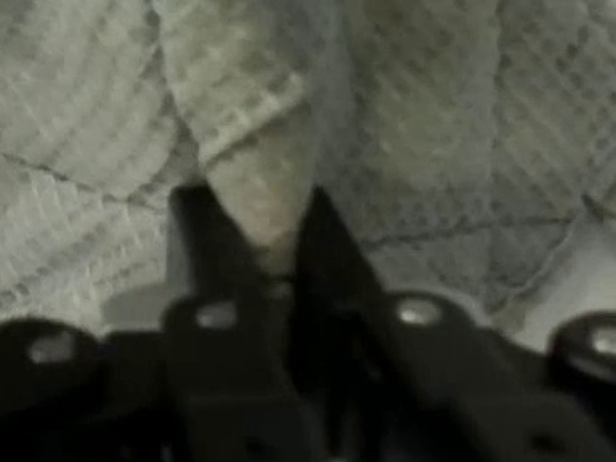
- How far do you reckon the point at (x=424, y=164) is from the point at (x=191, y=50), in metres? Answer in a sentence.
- The actual distance between the point at (x=424, y=164) and the point at (x=191, y=50) is close to 0.057m.
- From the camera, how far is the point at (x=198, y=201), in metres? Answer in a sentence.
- The point at (x=198, y=201) is at a depth of 0.162m.
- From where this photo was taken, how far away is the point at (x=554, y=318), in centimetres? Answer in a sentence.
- From the lens, the point at (x=554, y=318) is about 24.9cm away.
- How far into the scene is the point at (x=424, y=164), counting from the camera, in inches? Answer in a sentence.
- The distance from the camera to the point at (x=424, y=164) is 7.8in.
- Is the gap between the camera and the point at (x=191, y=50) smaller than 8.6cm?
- No
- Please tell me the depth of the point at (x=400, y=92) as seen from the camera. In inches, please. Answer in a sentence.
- The point at (x=400, y=92) has a depth from the camera of 7.6in.
